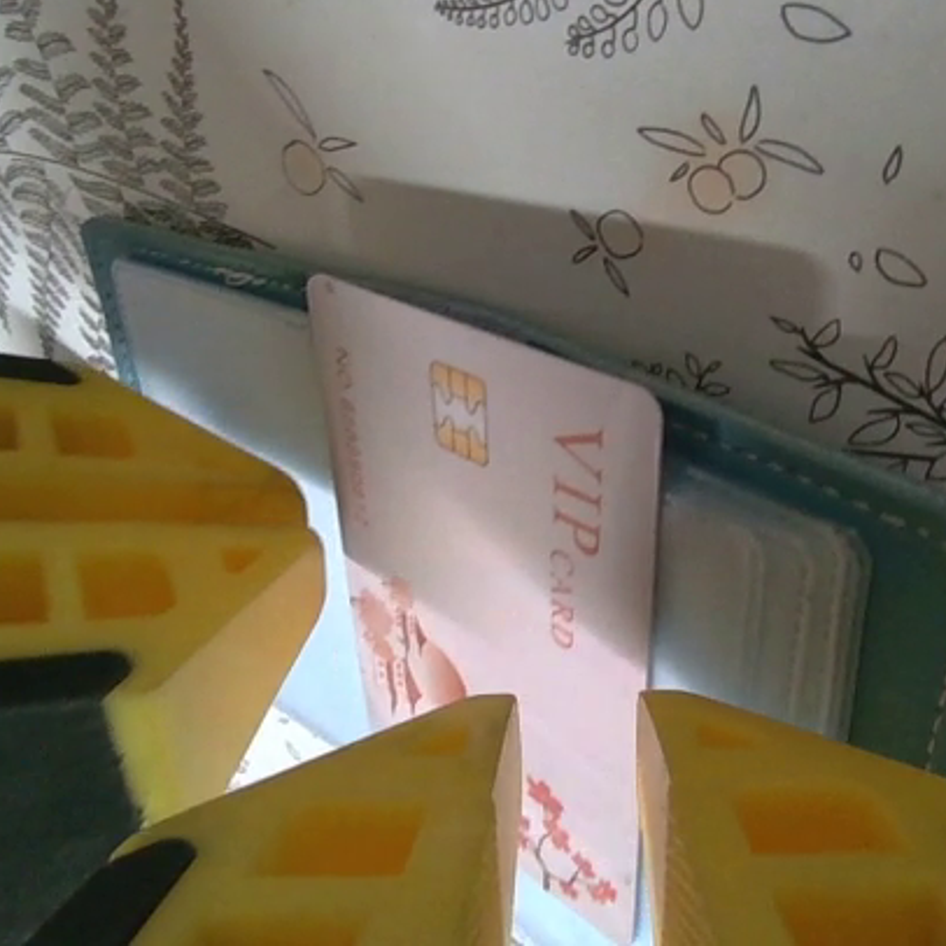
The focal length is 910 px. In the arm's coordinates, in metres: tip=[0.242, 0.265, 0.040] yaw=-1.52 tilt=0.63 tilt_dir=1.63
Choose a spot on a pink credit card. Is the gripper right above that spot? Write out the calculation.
Pink credit card: pixel (497, 467)
Where the gripper would land: (634, 671)
Gap right in the picture ≈ -0.019 m
Gap up in the picture ≈ 0.020 m
Picture right, in the arm's axes = (cos(yaw), sin(yaw)) = (cos(-1.52), sin(-1.52)) = (0.051, -0.999)
Picture up, in the arm's axes = (-sin(yaw), cos(yaw)) = (0.999, 0.051)
Move = gap right · picture right + gap up · picture up = -0.019 · (0.051, -0.999) + 0.020 · (0.999, 0.051) = (0.019, 0.020) m
New position = tip + move = (0.242, 0.265) + (0.019, 0.020) = (0.261, 0.285) m
Length of the move = √(0.019² + 0.020²) = 0.028 m
Lined up (within 0.02 m)? 0.028 ≥ 0.02, so no
